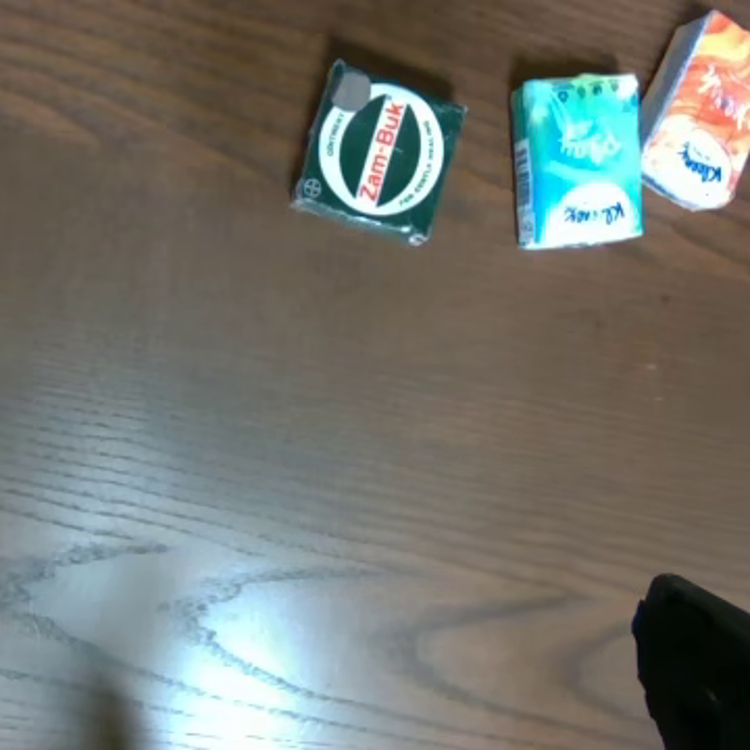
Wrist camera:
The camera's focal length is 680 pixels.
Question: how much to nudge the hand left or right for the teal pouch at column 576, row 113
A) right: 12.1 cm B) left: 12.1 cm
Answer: A

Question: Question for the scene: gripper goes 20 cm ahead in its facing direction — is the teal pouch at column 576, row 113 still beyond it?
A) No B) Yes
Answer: B

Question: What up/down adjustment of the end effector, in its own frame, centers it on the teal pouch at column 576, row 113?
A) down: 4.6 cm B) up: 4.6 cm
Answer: B

